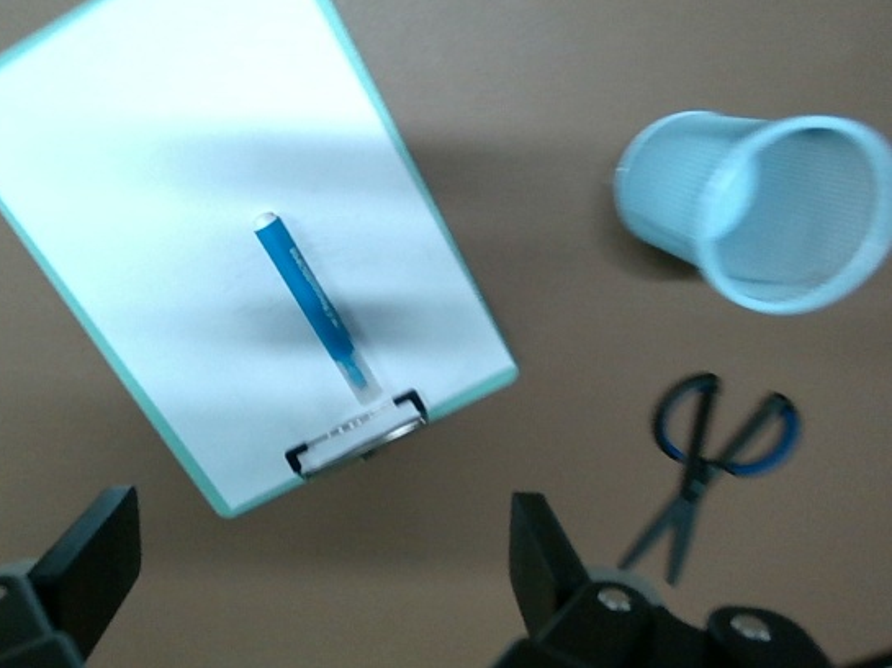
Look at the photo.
Q: How far ahead along the tool axis is the marker at pixel 272,233 from the TCP? Reply in plain English.
A: 205 millimetres from the fingertips.
Q: Along the gripper's forward direction, how far do the fingertips have left to the clipboard at pixel 202,99? Reply in plain English.
A: 207 millimetres forward.
Q: For alignment with the marker at pixel 272,233, is a left correction of the hand required?
A: yes
Q: The clipboard at pixel 202,99: lateral and vertical shift needed to align the TCP? Reply in plain English.
A: 82 millimetres left and 137 millimetres up should do it.
